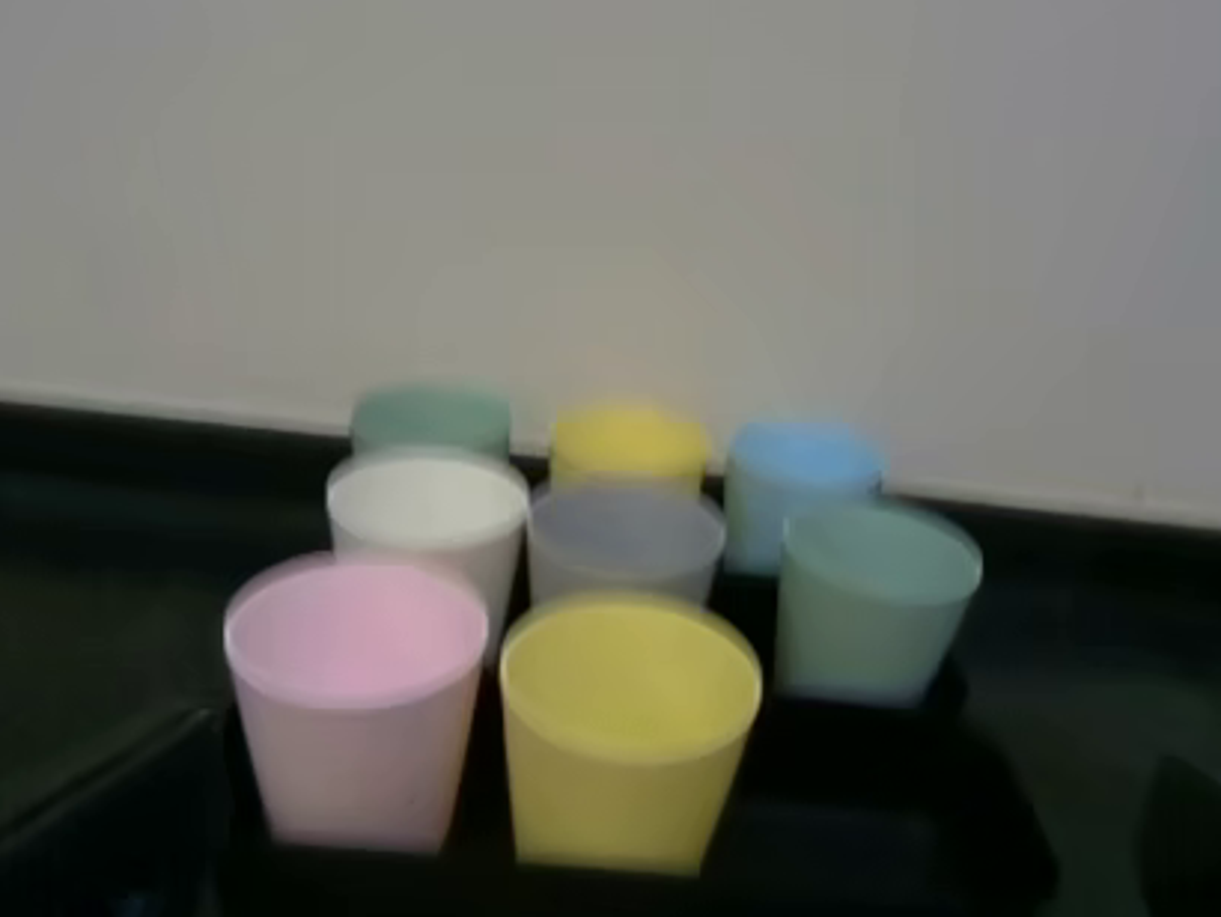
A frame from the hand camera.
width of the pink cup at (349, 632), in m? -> roughly 0.06 m
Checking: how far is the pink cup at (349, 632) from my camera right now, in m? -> I'd estimate 0.31 m.
